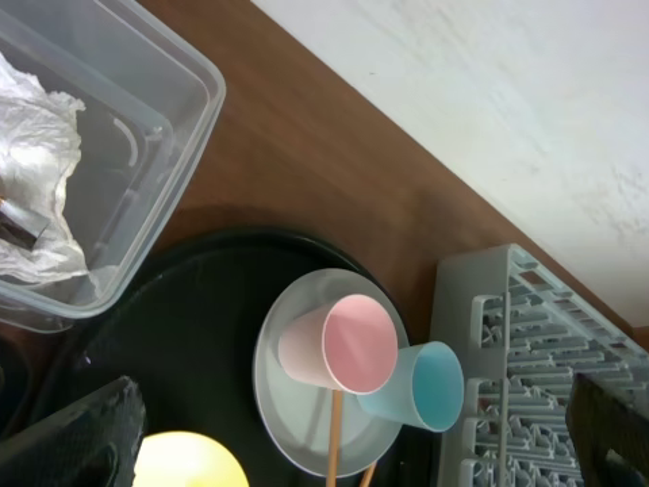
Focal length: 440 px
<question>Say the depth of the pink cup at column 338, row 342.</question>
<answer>34.3 cm.</answer>
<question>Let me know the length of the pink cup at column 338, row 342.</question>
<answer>10.4 cm.</answer>
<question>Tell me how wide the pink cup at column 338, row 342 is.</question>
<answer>6.6 cm.</answer>
